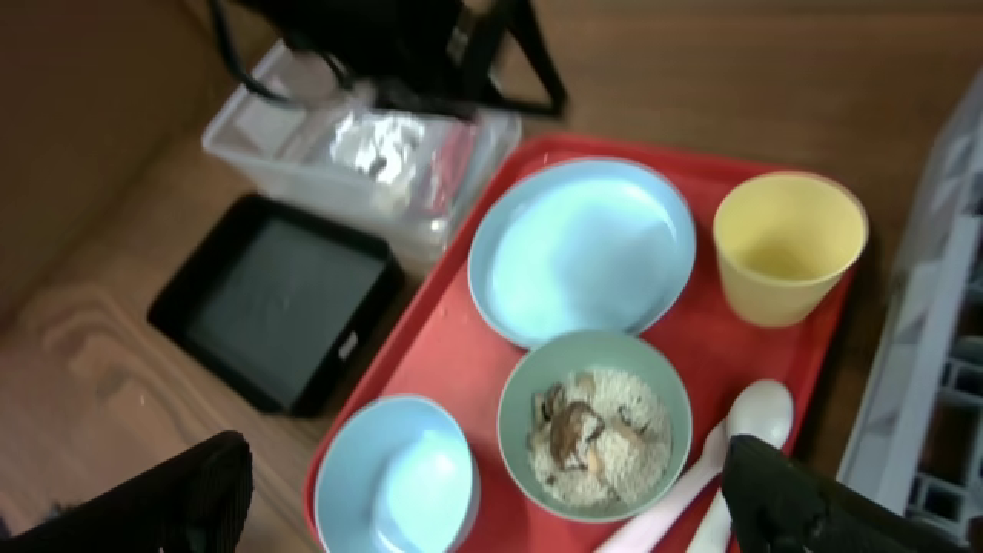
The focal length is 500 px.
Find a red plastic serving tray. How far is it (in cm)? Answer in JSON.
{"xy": [446, 360], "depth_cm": 42.0}
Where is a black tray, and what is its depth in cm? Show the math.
Pixel: (271, 304)
Edge pixels: (220, 376), (339, 225)
Apparent size = sqrt((339 - 220)**2 + (376 - 225)**2) = 192 px
True size ~ 19.5 cm
Distance = focal length * true size / apparent size = 500 * 19.5 / 192 = 50.8 cm
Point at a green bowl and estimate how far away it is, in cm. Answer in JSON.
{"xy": [585, 351], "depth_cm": 35.1}
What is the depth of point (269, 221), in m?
0.604
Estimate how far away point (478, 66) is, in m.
0.232
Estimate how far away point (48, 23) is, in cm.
66.6
